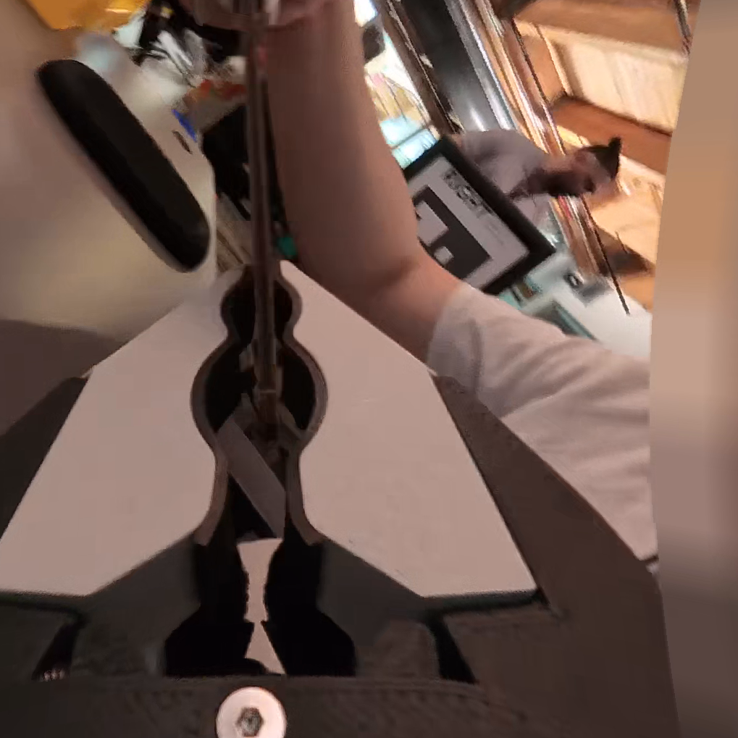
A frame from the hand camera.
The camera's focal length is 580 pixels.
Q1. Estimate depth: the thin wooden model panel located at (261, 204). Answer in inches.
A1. Roughly 4.7 in from the viewpoint.

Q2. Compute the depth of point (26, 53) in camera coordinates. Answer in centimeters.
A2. 36.7 cm.

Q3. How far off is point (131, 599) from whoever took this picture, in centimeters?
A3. 6.5 cm or so.

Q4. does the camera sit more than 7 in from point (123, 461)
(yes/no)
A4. No.

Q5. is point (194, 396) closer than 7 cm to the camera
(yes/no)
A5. No.

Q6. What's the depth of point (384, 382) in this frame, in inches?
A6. It's 3.8 in away.

